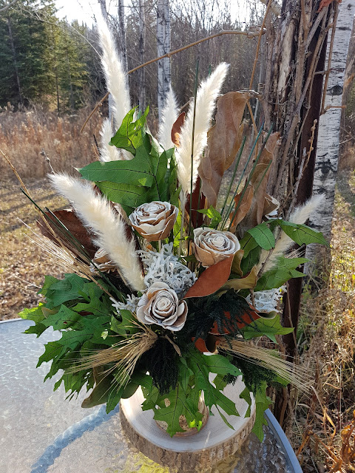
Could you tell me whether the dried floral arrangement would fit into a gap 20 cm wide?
no
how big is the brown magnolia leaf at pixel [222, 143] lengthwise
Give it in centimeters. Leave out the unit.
16.1
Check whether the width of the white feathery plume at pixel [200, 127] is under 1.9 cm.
no
